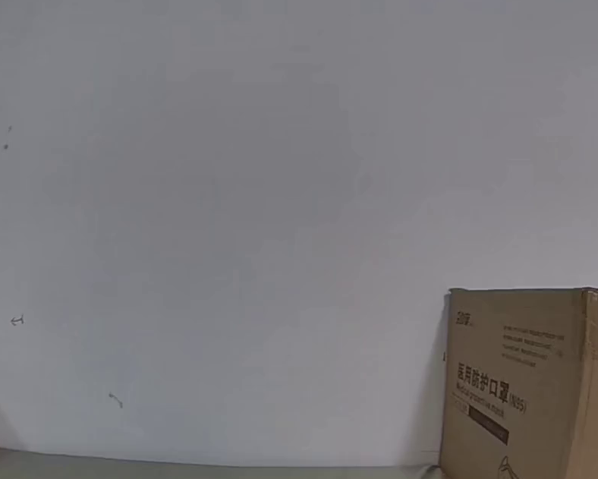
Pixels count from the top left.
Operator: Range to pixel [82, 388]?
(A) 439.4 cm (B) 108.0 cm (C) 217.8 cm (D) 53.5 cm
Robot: (B)
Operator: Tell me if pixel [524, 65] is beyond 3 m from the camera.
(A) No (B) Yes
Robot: (A)
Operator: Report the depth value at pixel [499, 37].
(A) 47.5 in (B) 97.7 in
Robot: (A)
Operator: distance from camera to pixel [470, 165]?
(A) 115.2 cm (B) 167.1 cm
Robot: (A)
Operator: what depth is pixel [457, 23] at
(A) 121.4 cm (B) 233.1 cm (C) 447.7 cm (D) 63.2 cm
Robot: (A)
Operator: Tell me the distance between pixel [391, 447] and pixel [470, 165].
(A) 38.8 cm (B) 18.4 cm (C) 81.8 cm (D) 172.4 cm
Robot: (C)
